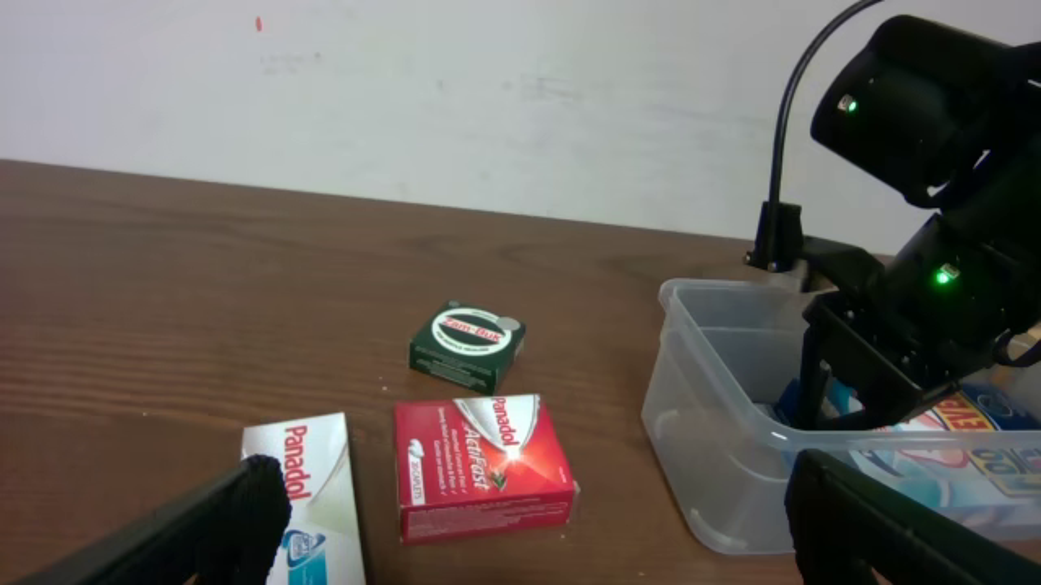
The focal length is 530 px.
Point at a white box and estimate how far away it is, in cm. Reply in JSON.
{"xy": [319, 551], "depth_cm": 22.1}
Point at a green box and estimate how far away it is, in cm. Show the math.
Position in the image: (467, 343)
Opposite edges: (420, 328), (512, 361)
Size in the image = √((512 − 420)² + (361 − 328)²) = 98 px
True size ≈ 6.8 cm
Depth = focal length × true size ÷ size in the image = 530 × 6.8 ÷ 98 = 36.8 cm
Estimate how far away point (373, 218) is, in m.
0.56
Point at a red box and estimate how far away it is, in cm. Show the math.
Position in the image: (485, 481)
Opposite edges: (398, 474), (565, 461)
Size in the image = √((565 − 398)² + (474 − 461)²) = 168 px
True size ≈ 8.5 cm
Depth = focal length × true size ÷ size in the image = 530 × 8.5 ÷ 168 = 26.8 cm
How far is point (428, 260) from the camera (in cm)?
50.0
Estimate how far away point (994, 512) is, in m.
0.29
